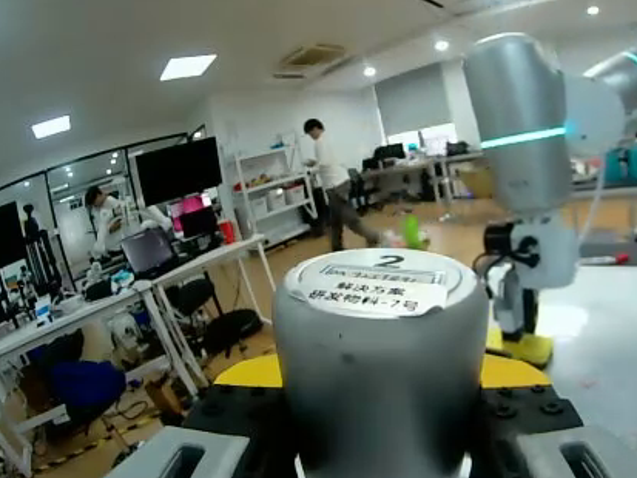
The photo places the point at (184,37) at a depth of eight feet.
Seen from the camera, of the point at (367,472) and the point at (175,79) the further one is the point at (175,79).
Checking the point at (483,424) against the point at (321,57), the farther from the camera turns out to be the point at (321,57).
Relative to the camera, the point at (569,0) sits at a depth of seven feet.
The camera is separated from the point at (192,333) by eight feet.
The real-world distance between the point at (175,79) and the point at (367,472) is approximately fifteen feet.
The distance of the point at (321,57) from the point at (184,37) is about seven feet.
